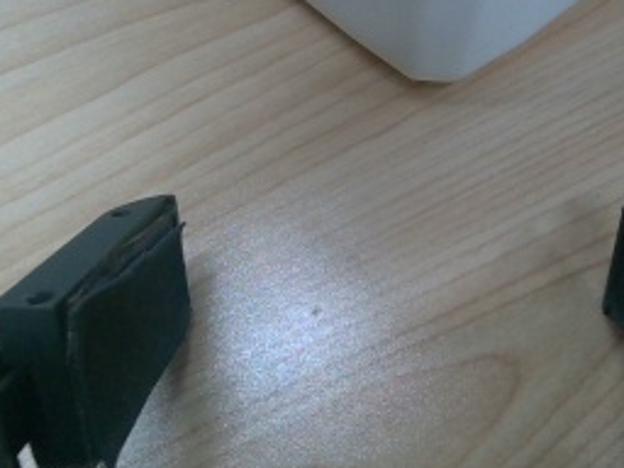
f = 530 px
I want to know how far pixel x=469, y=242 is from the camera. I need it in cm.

10.6 cm

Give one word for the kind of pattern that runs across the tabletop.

Woodgrain

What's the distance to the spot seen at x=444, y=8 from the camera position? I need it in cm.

10.0 cm

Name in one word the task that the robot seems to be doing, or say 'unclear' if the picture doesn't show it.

Unclear

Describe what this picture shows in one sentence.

Two dark gripper fingers are held apart over a pale wooden surface with a bright patch of glare, and part of a smooth white object is visible at the top.

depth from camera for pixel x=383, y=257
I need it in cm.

10.6 cm

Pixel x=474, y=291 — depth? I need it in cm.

10.2 cm

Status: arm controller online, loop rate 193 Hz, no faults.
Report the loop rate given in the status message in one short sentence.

The loop rate is 193 Hz.

